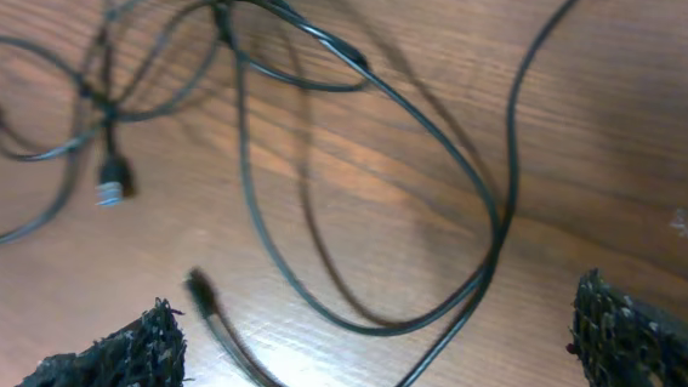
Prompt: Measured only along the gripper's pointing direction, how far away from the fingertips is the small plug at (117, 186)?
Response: approx. 6.5 in

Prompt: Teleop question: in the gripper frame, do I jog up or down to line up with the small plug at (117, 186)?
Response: down

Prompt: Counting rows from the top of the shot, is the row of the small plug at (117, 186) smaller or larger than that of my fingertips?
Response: smaller

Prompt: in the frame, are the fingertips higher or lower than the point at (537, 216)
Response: lower

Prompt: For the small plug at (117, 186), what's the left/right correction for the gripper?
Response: left 6.5 in

